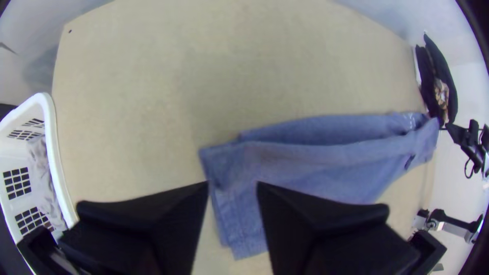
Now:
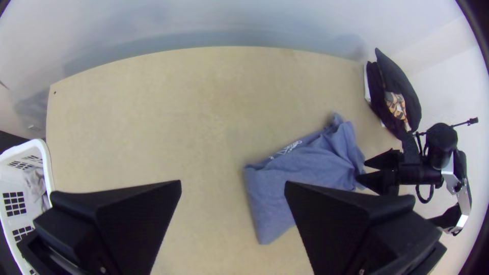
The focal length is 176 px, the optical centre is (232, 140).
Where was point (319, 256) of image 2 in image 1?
on the gripper
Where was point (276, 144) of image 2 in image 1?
[359, 110]
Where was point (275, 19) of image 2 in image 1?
out of view
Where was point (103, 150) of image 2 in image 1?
[139, 98]
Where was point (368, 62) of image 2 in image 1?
[417, 46]
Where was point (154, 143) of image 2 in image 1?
[224, 88]
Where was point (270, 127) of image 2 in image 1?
[354, 89]
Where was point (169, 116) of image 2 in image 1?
[246, 54]
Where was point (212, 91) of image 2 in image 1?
[297, 35]
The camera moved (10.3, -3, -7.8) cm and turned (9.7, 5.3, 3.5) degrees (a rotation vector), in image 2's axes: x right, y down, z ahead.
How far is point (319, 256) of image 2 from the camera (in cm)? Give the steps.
Same point in image 1: it moves with the camera, so can't triangulate
Depth ≈ 6.3 cm
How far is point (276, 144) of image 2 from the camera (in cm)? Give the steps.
Same point in image 1: (359, 110)
Lens distortion: too large to triangulate
Depth ≈ 34.1 cm
